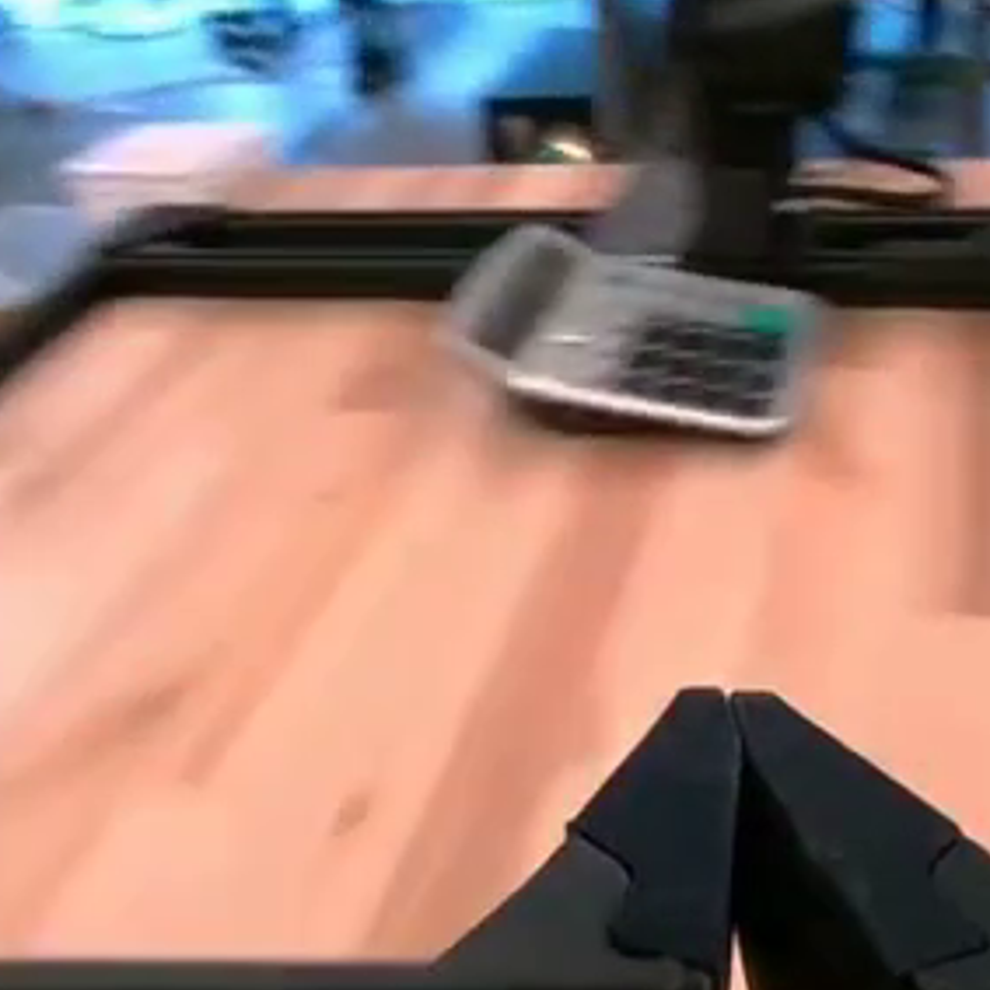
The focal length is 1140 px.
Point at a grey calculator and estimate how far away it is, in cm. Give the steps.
Position in the image: (624, 337)
Endpoints: (457, 293), (799, 381)
Span in pixels = √((799 − 457)² + (381 − 293)²) = 353 px
True span ≈ 15.3 cm
Distance from the camera = focal length × true span / span in pixels = 1140 × 15.3 / 353 = 49.4 cm
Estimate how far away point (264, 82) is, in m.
3.79
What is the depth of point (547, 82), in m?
2.17
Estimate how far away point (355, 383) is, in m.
0.54
